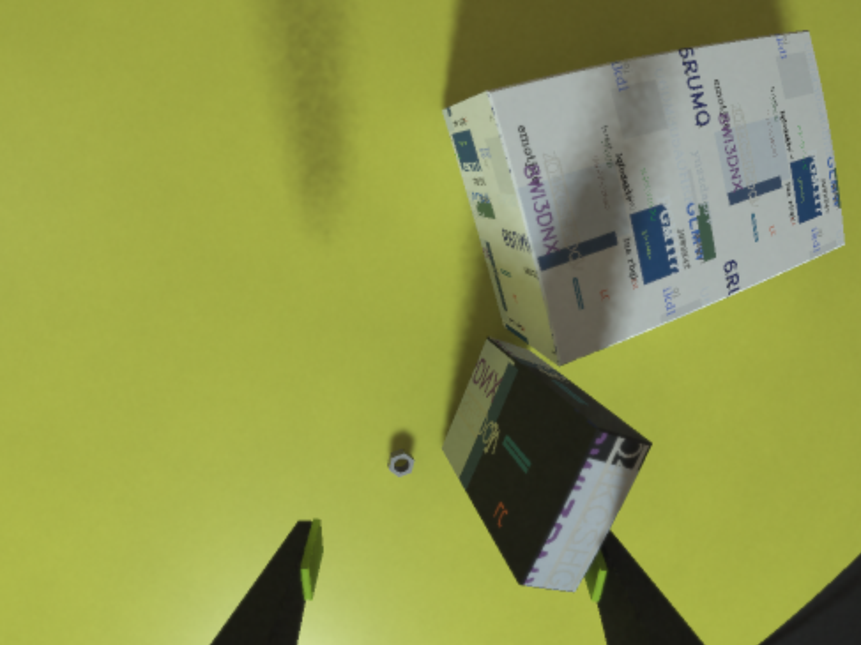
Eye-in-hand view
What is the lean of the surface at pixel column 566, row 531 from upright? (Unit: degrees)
90
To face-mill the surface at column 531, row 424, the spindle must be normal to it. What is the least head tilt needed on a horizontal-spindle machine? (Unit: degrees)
0
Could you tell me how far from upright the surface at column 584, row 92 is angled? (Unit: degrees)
90
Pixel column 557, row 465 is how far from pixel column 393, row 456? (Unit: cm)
9
